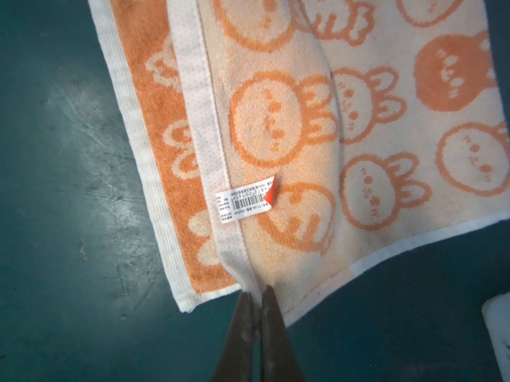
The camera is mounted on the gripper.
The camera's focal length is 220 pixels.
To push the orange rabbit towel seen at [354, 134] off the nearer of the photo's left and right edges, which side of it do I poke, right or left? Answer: Left
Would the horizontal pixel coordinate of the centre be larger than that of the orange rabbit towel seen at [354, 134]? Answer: No
